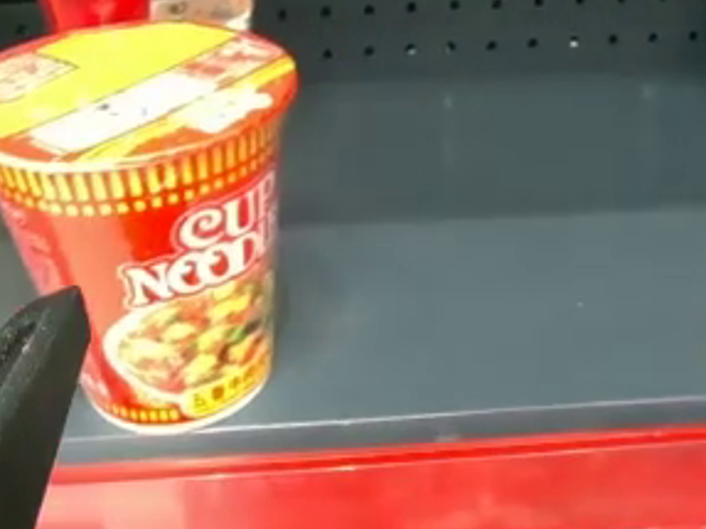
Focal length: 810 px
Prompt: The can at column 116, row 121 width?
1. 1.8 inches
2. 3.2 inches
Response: 2

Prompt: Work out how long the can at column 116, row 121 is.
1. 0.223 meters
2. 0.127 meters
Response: 2

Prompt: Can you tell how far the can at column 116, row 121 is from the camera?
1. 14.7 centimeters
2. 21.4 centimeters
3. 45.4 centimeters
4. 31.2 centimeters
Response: 2

